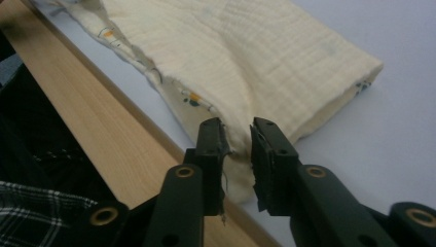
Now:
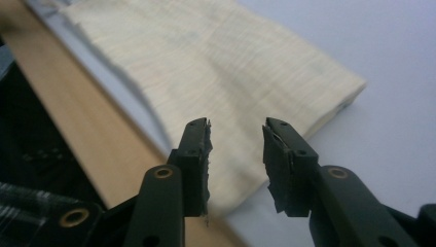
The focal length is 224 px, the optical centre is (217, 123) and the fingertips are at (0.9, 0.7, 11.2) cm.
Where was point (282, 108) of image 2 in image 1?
[290, 87]
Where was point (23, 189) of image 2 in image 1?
[32, 189]
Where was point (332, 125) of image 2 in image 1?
[349, 108]
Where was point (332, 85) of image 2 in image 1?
[344, 66]
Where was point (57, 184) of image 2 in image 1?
[66, 184]
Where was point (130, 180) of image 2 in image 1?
[139, 175]
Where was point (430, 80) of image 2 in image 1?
out of view
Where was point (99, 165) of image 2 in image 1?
[108, 160]
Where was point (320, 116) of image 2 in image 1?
[328, 101]
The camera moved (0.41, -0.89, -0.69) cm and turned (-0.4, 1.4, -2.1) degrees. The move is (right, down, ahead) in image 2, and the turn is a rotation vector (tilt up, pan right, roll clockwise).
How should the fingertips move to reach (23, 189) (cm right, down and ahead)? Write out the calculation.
Same point in image 1: (32, 189)
Lens distortion: small
Corrected for the turn = (32, 189) rotated by (0.4, -1.4, 2.1) degrees = (21, 182)
Parallax in y = 182 - 189 = -7 px, too small to triangulate
Depth ≈ 20.9 cm
Right of the camera ≈ -18.3 cm
Down from the camera ≈ 6.3 cm
From the fingertips = (right, down, depth) - fingertips = (-18.3, 6.3, 20.9) - (0.9, 0.7, 11.2) = (-19.2, 5.6, 9.7) cm
Between the fingers? no
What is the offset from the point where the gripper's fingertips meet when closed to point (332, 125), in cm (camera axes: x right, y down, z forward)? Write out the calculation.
Same point in image 1: (349, 108)
Lens distortion: small, but the shift is too small to rely on once the turn is undone
Depth ≈ 16.3 cm
Right of the camera = (x - centre x) * depth / focal length = (332 - 217) * 16.3 / 224 = 8.4 cm
Down from the camera = (y - centre y) * depth / focal length = (125 - 123) * 16.3 / 224 = 0.1 cm
From the fingertips = (right, down, depth) - fingertips = (8.4, 0.1, 16.3) - (0.9, 0.7, 11.2) = (7.5, -0.6, 5.1) cm
Between the fingers? no
